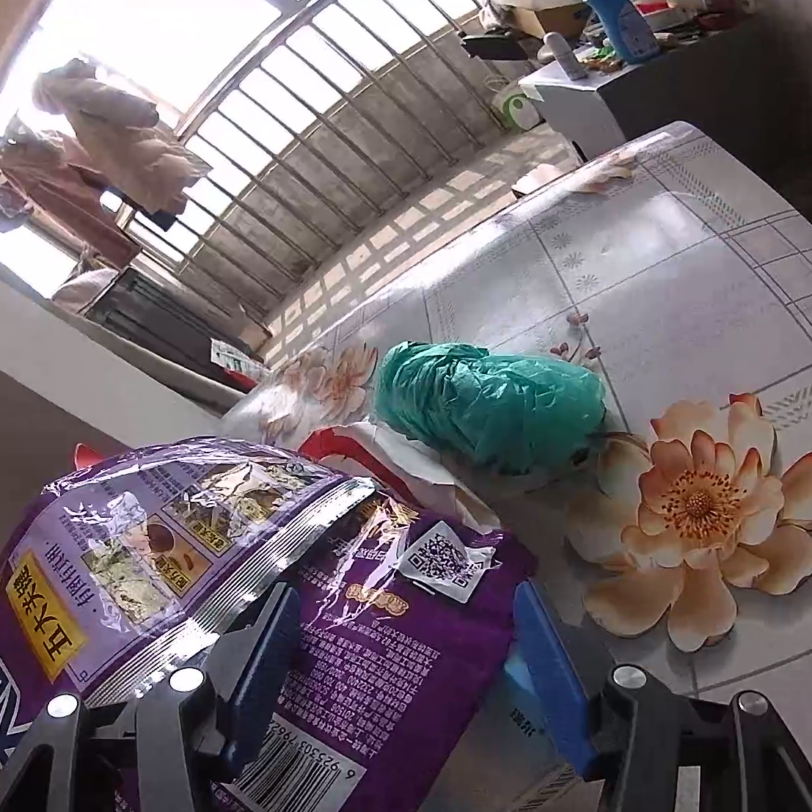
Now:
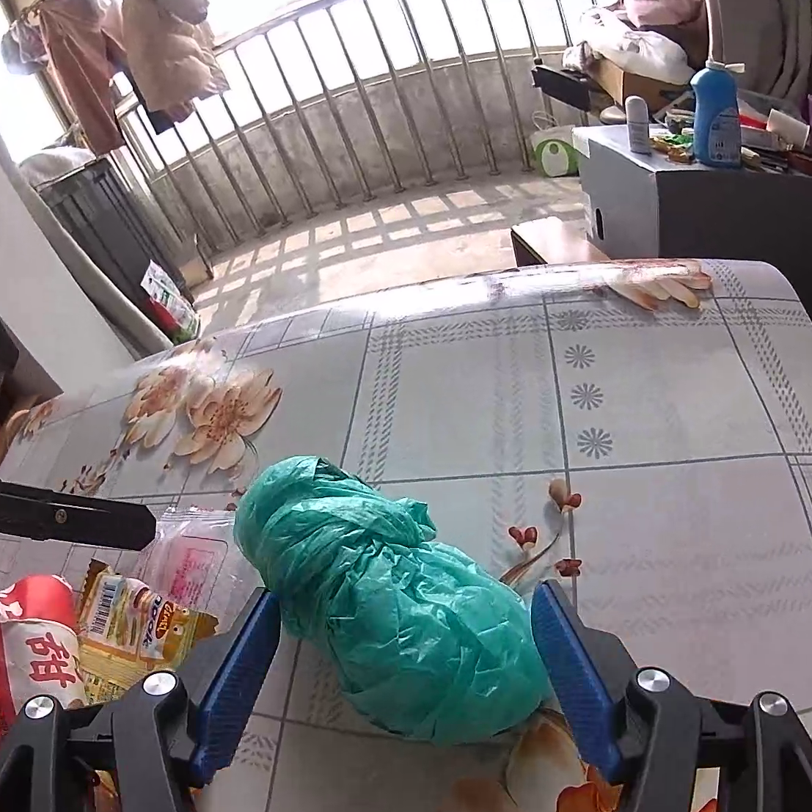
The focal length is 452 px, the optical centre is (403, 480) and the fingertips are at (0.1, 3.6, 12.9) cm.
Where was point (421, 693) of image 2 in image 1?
[508, 419]
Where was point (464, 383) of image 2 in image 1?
[495, 288]
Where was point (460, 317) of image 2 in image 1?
[478, 252]
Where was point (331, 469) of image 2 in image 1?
[417, 343]
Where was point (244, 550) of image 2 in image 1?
[385, 414]
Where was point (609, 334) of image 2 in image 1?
[576, 218]
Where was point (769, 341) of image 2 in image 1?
[688, 173]
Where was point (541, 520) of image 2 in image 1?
[567, 337]
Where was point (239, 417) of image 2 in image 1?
[353, 376]
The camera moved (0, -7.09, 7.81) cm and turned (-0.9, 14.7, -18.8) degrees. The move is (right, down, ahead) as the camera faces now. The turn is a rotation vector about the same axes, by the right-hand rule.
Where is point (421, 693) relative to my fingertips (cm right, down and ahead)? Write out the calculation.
Same point in image 1: (508, 419)
Lens distortion: noticeable, but triangulation still works here
Corrected for the turn = (508, 419) rotated by (0.9, -14.7, 18.8) degrees = (407, 431)
Parallax in y = 431 - 693 = -262 px
Pixels from centre = 431 - 480 = -49 px
Depth = (focal length · move down - pixels from centre · move ahead) / parallax = (452 · (-7.09) - (-49) · 7.81) / (-262) = (-3204.68 - (-382.69)) / (-262) = -2821.99 / (-262) = 10.8 cm
Right of the camera ≈ 0.5 cm
Down from the camera ≈ 5.5 cm
From the fingertips = (right, down, depth) - fingertips = (0.5, 5.5, 10.8) - (0.1, 3.6, 12.9) = (0.4, 1.9, -2.1) cm
Would closing now pinch that exact spot? maybe
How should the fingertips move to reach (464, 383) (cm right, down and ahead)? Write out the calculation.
Same point in image 1: (495, 288)
Lens distortion: too large to triangulate
Estimated depth ≈ 20.5 cm
Right of the camera ≈ 2.9 cm
Down from the camera ≈ -4.5 cm
From the fingertips = (right, down, depth) - fingertips = (2.9, -4.5, 20.5) - (0.1, 3.6, 12.9) = (2.8, -8.1, 7.6) cm
Would closing now pinch that exact spot? no
